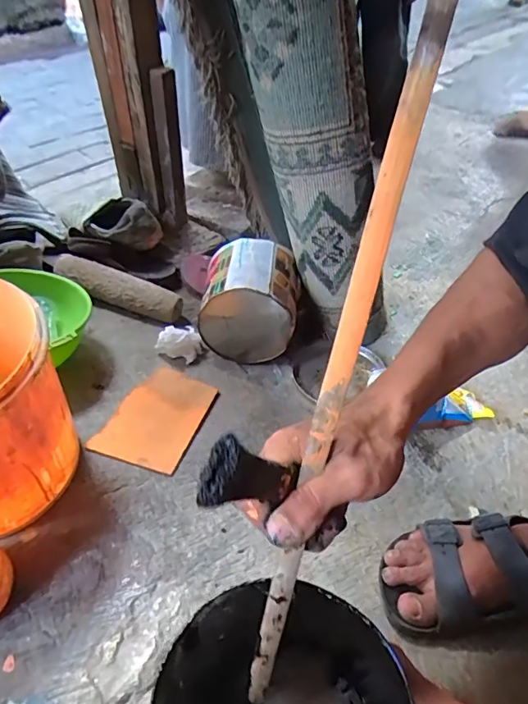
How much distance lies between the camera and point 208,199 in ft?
3.63

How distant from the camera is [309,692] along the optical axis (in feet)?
1.35

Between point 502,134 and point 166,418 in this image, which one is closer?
point 166,418

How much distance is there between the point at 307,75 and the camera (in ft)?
1.89

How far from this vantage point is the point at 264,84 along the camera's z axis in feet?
1.98

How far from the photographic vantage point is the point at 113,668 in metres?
0.43

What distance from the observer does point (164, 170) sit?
879 millimetres

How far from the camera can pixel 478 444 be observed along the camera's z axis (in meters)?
0.68

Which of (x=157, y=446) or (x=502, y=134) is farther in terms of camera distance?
(x=502, y=134)

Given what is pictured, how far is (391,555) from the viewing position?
504 mm

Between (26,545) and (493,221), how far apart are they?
1126mm

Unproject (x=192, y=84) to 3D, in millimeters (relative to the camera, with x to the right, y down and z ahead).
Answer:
(-152, -567, 1019)

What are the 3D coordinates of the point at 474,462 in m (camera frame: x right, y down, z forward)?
(0.289, 0.152, 0.659)

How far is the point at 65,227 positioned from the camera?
97.4 centimetres

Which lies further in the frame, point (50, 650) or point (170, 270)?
point (170, 270)

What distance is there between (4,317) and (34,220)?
460 mm

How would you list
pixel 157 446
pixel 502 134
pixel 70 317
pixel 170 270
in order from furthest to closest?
pixel 502 134 > pixel 170 270 > pixel 70 317 > pixel 157 446

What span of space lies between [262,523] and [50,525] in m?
0.34

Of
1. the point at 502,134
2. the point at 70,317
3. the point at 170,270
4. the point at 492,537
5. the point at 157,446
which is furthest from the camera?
the point at 502,134

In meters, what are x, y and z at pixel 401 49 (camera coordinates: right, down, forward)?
(0.374, -0.822, 1.305)

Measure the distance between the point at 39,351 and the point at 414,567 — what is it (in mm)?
424

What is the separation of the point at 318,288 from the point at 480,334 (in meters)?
0.42

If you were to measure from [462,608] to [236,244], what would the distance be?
0.59m
